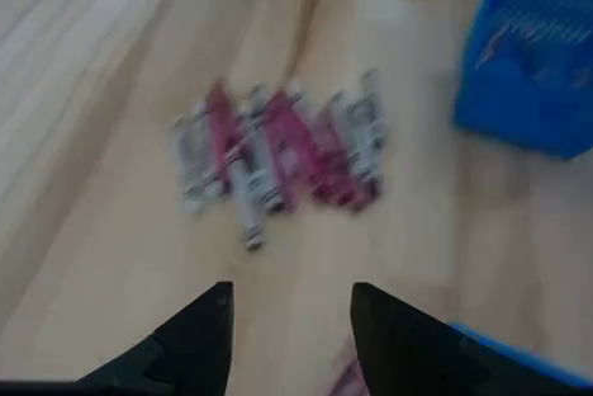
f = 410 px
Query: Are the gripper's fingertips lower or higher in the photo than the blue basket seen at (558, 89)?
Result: lower
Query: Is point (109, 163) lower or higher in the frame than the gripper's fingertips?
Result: higher
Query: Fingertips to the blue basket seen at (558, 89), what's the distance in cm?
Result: 24.2 cm
